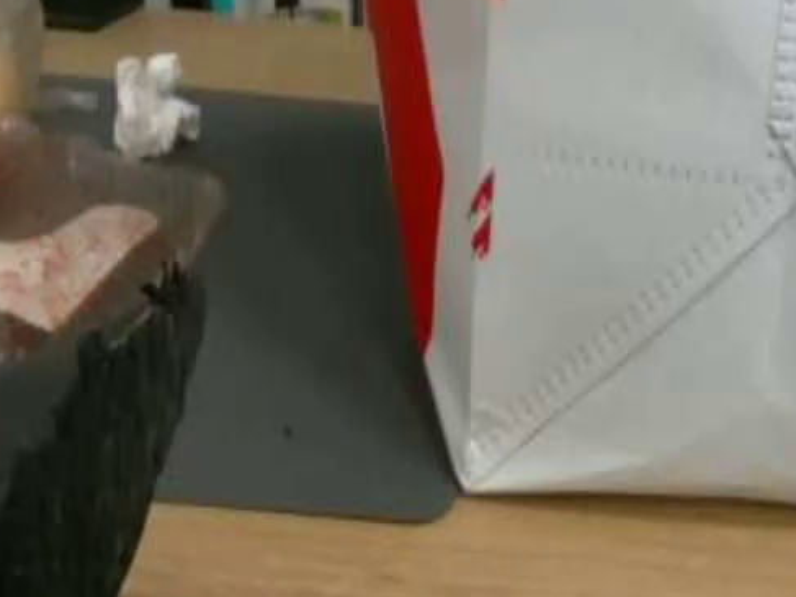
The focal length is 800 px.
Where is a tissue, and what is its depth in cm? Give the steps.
Location: (151, 103)
Endpoints: (115, 106), (196, 106)
Span in pixels = 196 - 115 = 81 px
Actual span ≈ 5.3 cm
Distance from the camera = focal length * actual span / span in pixels = 800 * 5.3 / 81 = 52.3 cm
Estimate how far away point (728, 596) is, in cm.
26.9
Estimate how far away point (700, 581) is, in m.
0.272
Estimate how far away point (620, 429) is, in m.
0.281
